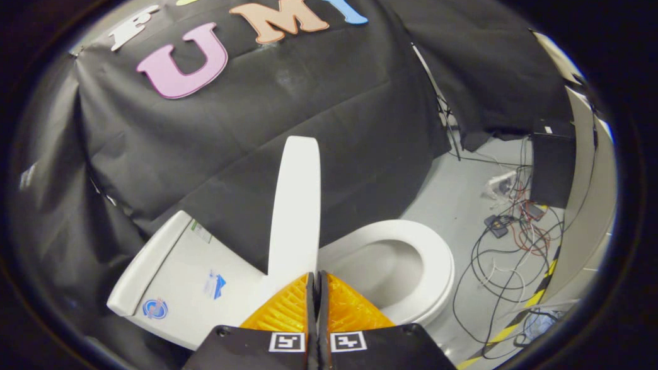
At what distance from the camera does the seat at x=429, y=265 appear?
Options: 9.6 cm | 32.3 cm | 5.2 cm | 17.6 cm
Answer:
32.3 cm
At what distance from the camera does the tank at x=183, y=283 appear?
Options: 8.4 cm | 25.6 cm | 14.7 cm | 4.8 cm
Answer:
25.6 cm
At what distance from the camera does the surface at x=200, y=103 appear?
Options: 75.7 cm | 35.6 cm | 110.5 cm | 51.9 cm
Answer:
51.9 cm
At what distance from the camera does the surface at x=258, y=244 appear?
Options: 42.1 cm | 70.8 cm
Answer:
70.8 cm
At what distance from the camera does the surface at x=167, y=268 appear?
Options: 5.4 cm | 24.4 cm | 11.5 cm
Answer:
24.4 cm
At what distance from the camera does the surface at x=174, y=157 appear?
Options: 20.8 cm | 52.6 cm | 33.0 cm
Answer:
52.6 cm
